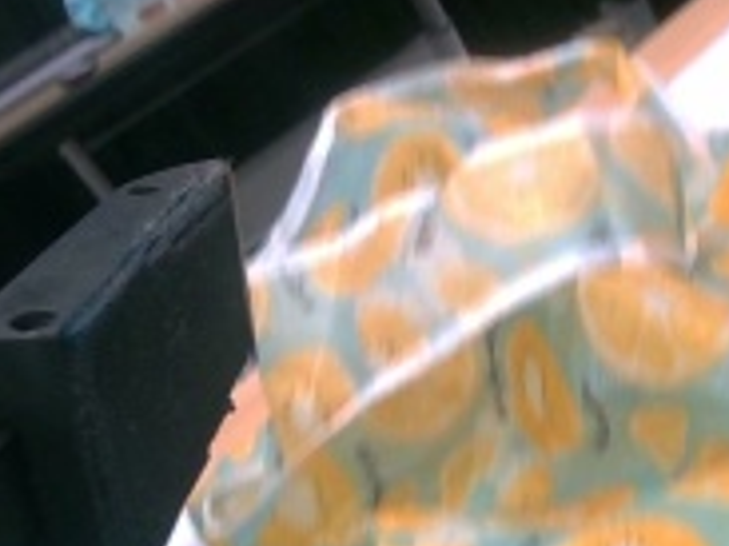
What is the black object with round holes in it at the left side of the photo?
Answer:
Probably part of the gripper
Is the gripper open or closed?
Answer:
I can't tell for sure, because only one black gripper part is clearly in view.
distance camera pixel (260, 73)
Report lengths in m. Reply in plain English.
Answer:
Around 1.776 m.
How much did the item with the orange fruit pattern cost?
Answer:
The photo doesn't show its price, so I can't tell.
